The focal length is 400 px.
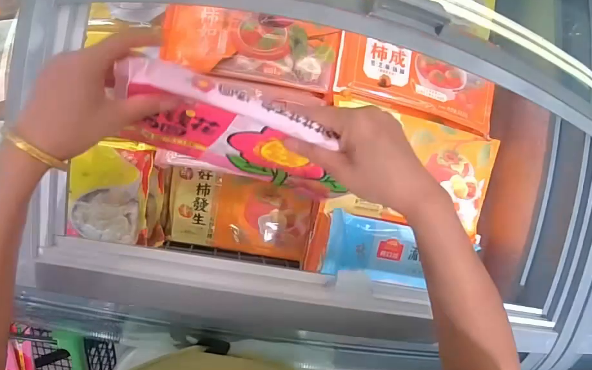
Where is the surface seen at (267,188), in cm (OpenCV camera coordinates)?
(-5.3, 0.6, 73.5)

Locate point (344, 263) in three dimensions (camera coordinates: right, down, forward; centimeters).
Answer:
(7.1, 10.9, 55.4)

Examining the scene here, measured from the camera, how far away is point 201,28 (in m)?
0.565

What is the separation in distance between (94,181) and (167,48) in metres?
0.233

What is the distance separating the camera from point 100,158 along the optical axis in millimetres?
544

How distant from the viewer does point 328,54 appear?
59.8cm

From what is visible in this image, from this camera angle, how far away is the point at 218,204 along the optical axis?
0.723 meters

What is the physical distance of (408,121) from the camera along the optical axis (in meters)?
0.573

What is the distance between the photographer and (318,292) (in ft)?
1.337

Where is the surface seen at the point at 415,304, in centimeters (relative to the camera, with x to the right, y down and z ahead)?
(13.9, 12.7, 41.7)

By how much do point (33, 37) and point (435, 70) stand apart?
55.0cm

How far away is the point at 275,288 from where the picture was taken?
0.398m

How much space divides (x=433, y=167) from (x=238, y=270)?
357 mm

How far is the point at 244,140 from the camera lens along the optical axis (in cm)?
36.5

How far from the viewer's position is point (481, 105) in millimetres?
607
